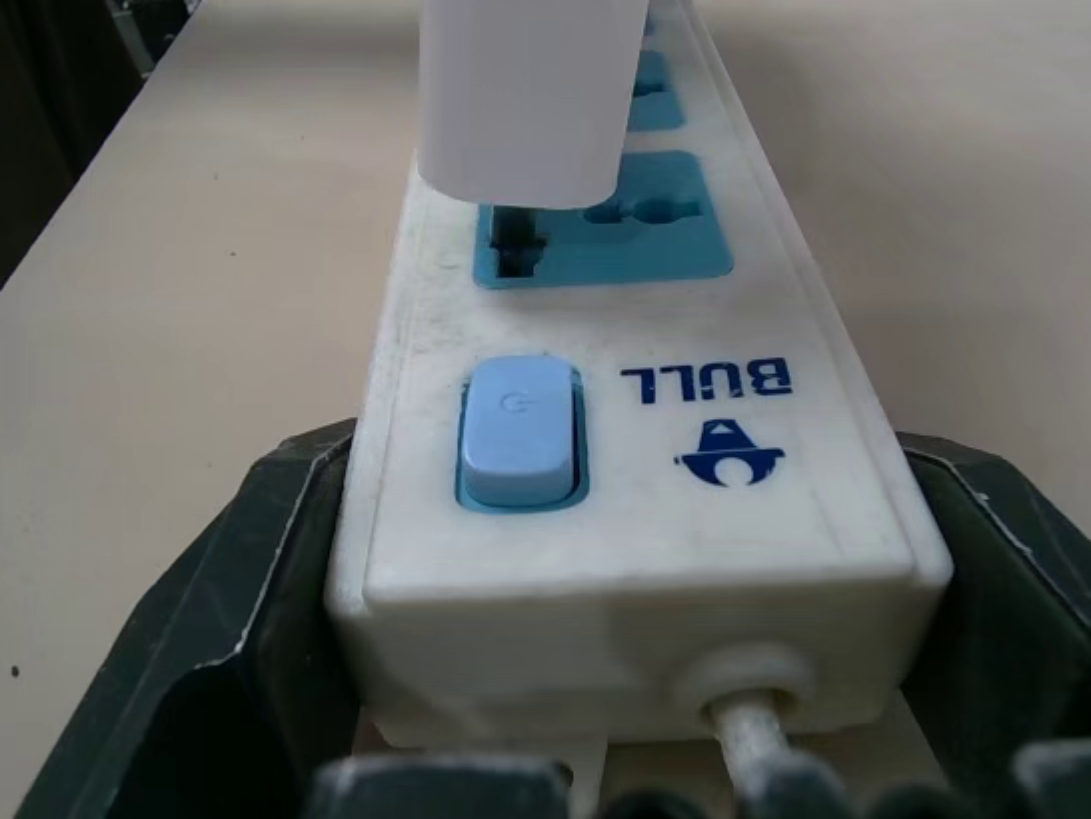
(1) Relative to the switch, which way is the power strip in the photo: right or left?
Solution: right
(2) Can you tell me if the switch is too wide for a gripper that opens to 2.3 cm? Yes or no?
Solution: no
